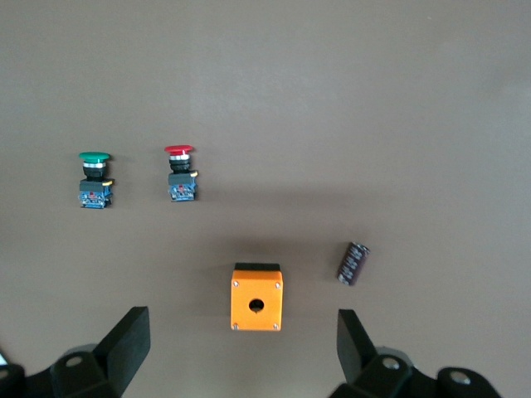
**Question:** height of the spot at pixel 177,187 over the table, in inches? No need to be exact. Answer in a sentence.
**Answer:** It's 1 inch up.

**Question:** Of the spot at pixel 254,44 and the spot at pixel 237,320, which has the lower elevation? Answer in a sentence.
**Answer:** It's the spot at pixel 254,44.

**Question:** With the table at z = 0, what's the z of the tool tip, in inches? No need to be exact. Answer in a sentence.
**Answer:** The tips are 13 inches up.

